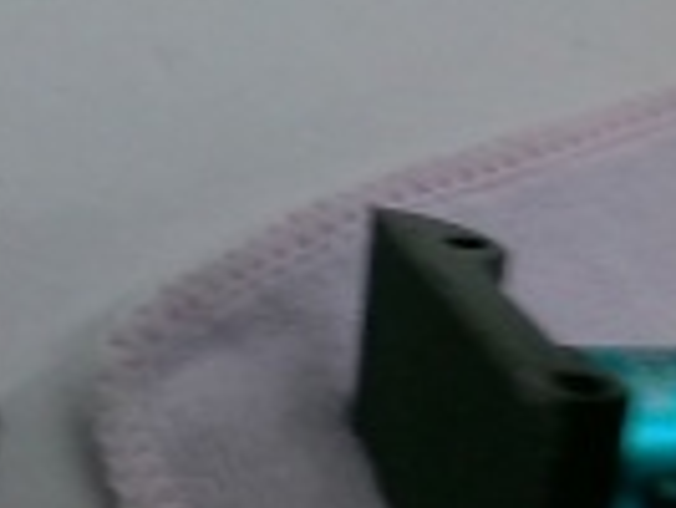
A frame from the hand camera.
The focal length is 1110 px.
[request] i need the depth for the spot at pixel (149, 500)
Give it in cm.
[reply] 10.5
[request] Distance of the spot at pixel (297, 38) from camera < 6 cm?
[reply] Nope
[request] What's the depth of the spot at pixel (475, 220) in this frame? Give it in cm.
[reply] 13.0
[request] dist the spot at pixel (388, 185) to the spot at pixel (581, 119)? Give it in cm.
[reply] 2.7
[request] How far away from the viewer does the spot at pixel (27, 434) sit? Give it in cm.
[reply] 10.5
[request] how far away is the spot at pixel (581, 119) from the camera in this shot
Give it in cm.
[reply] 14.1
